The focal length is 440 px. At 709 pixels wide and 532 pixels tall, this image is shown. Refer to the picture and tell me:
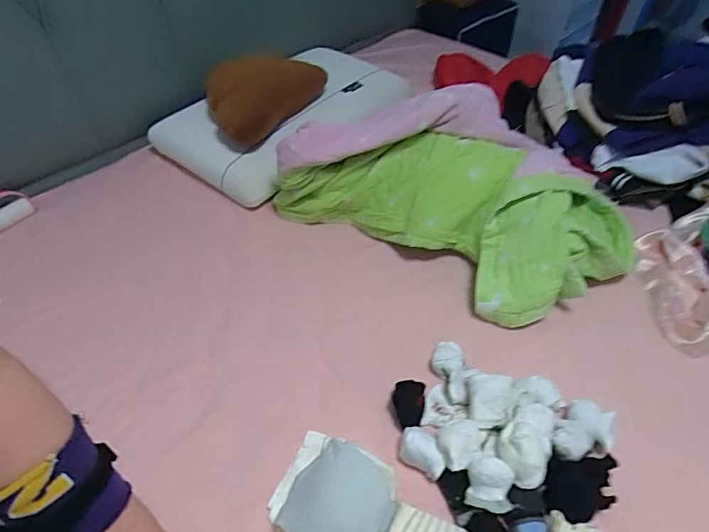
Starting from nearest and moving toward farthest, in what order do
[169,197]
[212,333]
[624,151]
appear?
1. [212,333]
2. [624,151]
3. [169,197]

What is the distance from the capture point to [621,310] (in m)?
0.861

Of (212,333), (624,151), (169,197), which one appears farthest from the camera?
(169,197)

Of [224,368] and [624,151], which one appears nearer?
[224,368]

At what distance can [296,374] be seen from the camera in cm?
80.1

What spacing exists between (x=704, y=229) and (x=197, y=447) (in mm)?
1086

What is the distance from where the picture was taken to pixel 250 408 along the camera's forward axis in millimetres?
742

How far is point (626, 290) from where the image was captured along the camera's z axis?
0.889 metres

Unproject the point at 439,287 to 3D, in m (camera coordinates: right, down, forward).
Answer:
(0.174, 0.044, 0.904)

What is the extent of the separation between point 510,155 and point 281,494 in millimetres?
729

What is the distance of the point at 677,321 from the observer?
832mm

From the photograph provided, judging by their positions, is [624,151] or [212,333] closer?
[212,333]

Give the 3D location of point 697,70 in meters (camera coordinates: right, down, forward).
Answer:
(0.816, -0.465, 1.057)

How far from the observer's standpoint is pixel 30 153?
1.220m

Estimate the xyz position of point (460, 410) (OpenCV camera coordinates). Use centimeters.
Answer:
(17.1, 23.3, 71.6)

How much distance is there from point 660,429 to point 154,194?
1.241 m

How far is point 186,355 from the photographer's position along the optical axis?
826 millimetres

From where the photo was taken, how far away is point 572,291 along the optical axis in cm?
82.6

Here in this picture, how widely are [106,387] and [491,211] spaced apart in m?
0.779

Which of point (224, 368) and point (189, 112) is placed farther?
point (189, 112)

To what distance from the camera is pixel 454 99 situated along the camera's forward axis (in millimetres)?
896

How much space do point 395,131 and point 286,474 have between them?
66.8cm

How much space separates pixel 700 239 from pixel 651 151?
0.718 feet
